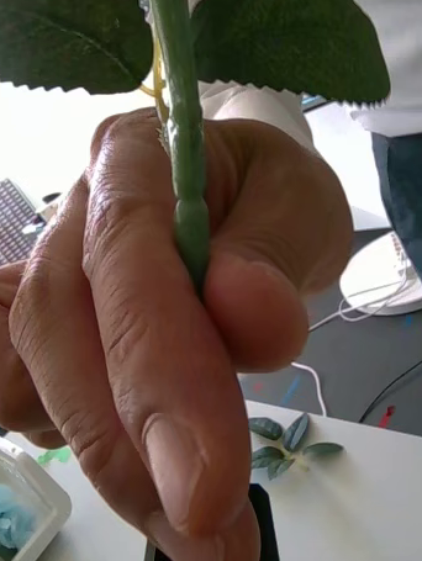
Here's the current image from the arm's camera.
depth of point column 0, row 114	146.5 inches.
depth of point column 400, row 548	17.2 inches.
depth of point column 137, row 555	22.6 inches.
